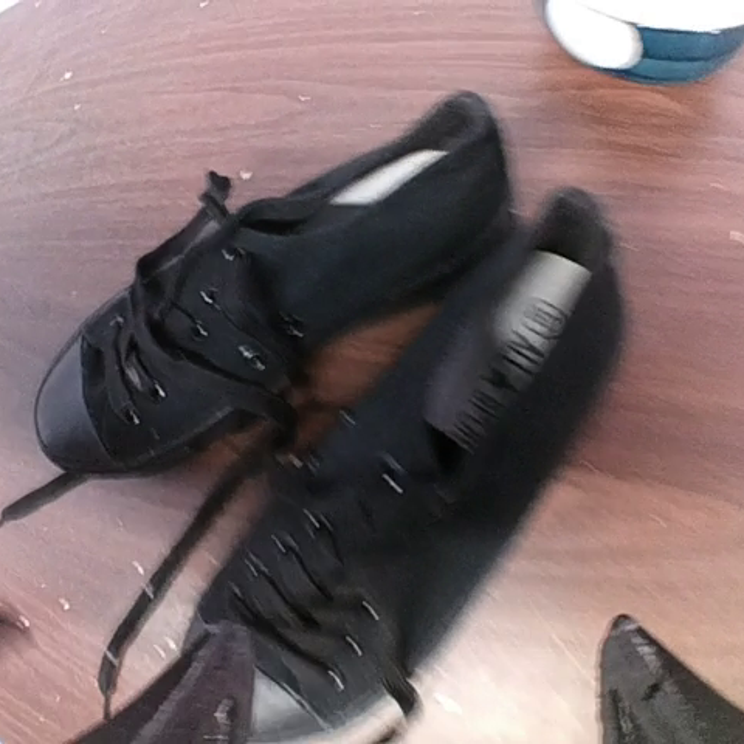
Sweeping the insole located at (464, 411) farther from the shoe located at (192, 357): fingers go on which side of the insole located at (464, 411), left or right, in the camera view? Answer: Left
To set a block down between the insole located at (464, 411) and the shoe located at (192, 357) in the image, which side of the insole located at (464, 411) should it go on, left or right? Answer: Left
